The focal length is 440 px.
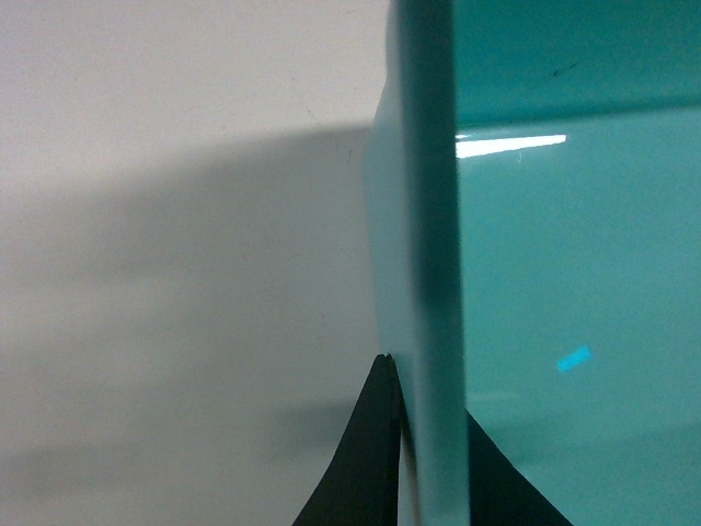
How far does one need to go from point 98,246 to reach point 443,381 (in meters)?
0.121

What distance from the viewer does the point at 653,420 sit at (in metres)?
0.151

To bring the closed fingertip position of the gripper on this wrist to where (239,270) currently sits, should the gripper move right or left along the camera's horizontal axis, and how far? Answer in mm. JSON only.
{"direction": "left", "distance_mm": 47}

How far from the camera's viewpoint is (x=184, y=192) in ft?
0.461

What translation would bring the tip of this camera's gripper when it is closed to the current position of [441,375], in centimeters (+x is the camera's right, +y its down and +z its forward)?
(0.4, -0.8, -3.4)

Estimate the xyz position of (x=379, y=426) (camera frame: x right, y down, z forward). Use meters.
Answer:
(0.003, 0.026, 0.076)

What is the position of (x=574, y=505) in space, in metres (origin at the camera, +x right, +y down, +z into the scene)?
(0.073, 0.078, 0.150)

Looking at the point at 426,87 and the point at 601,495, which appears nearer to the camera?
the point at 426,87

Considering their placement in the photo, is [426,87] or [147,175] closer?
[426,87]

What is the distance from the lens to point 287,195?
0.143 meters

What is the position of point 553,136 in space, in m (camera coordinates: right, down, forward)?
(0.058, -0.042, 0.132)

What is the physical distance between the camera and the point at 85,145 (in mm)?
138

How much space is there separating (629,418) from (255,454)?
126 mm

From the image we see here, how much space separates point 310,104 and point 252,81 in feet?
0.065

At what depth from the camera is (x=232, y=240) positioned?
14.2 centimetres

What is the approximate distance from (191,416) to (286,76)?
11.4 centimetres

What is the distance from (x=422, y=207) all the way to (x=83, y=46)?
135mm

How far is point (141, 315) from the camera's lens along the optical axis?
0.142 meters

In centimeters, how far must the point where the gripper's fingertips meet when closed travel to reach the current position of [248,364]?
6.3

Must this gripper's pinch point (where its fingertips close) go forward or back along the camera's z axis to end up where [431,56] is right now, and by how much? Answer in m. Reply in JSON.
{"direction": "back", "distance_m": 0.052}

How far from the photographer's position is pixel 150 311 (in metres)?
0.142

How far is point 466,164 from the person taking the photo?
0.130 metres

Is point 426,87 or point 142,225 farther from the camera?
point 142,225

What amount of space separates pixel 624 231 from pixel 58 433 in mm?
190

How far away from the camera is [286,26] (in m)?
0.142
